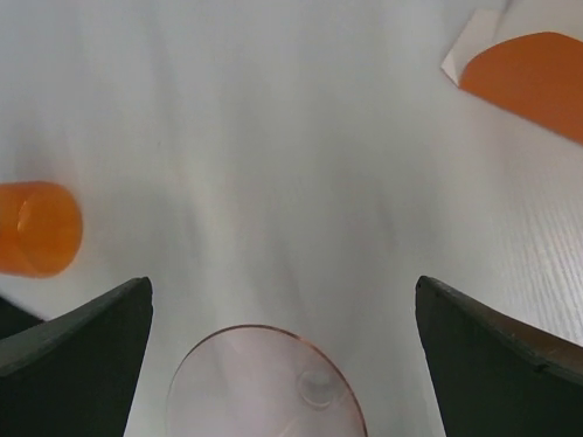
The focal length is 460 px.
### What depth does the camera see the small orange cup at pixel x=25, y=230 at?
0.359 m

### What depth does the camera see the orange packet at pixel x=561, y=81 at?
0.221 m

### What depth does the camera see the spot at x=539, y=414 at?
0.076 m

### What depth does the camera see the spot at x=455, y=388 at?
0.113 m

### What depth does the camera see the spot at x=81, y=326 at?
0.098 m

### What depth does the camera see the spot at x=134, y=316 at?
0.132 m

